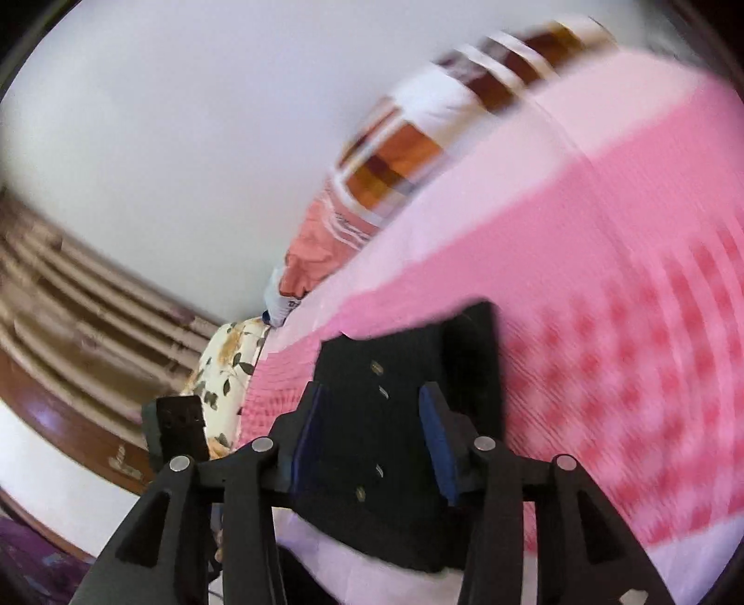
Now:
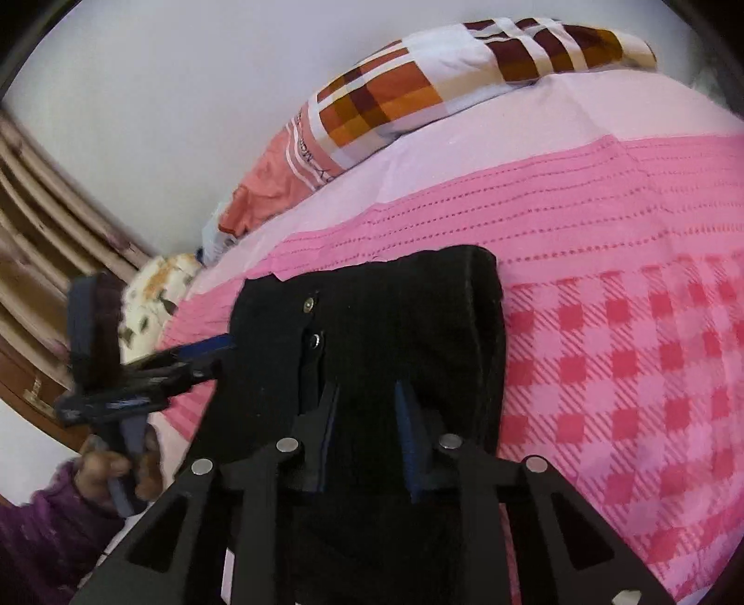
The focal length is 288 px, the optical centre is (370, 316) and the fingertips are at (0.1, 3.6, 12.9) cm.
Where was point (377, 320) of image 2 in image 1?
[423, 364]
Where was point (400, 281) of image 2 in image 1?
[438, 331]
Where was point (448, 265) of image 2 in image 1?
[466, 319]
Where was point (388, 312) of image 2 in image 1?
[429, 358]
